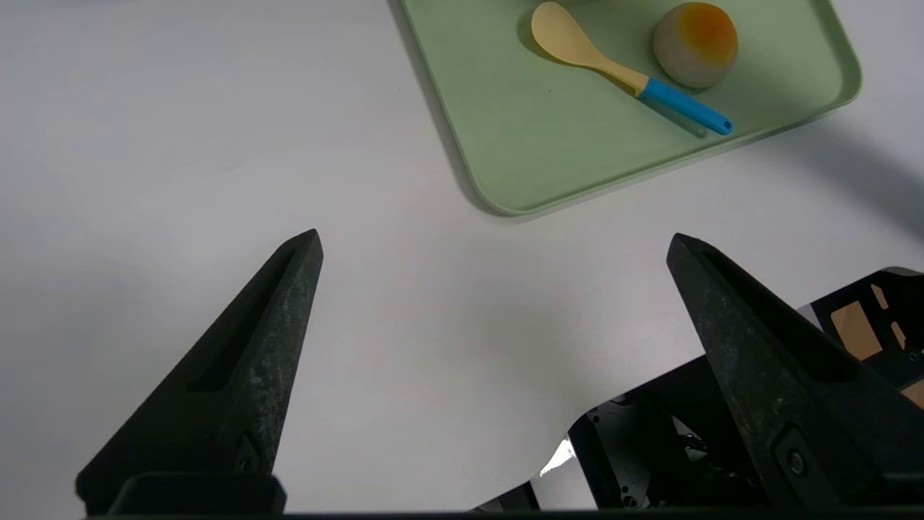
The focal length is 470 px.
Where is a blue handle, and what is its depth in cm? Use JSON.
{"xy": [672, 98], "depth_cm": 35.4}
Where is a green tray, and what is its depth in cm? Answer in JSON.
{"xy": [559, 138], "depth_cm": 34.9}
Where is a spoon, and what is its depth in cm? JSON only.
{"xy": [563, 40], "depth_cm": 35.5}
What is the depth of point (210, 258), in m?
0.292
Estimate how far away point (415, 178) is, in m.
0.325
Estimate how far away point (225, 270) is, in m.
0.292
